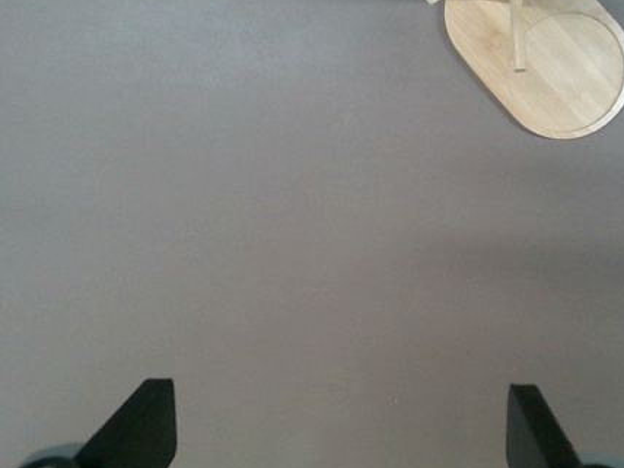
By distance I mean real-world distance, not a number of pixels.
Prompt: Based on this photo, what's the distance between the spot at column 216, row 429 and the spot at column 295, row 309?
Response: 19 centimeters

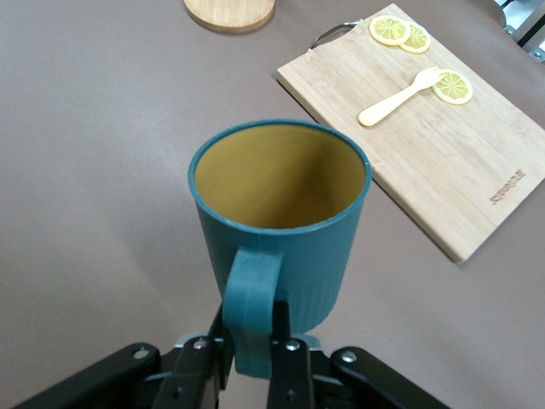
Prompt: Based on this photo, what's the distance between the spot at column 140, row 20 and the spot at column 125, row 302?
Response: 39 centimeters

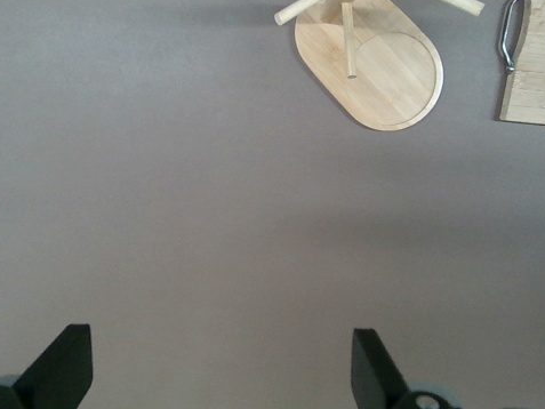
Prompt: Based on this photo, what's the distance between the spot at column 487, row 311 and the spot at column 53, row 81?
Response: 70 centimeters

